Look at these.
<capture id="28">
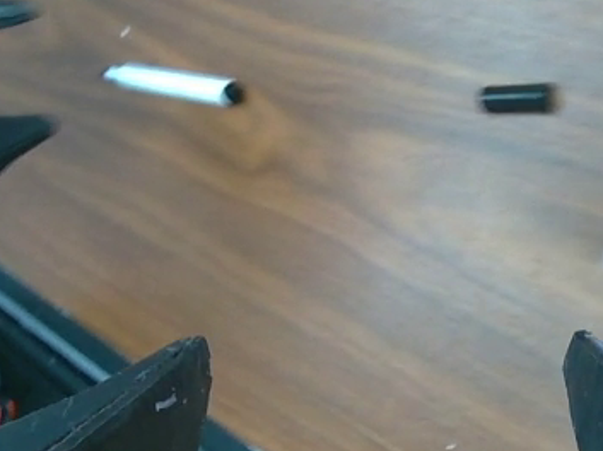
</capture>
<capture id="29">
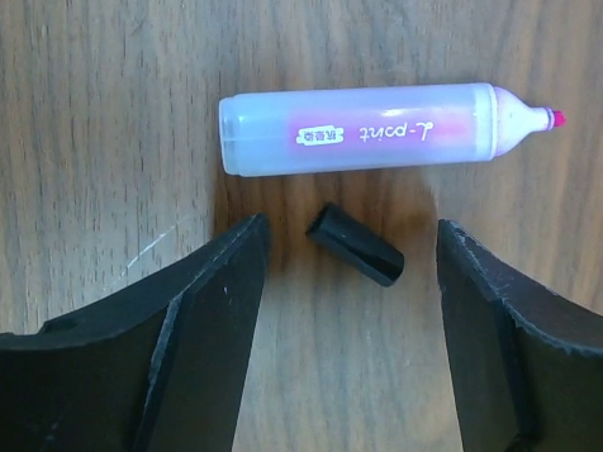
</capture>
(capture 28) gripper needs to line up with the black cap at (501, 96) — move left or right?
right
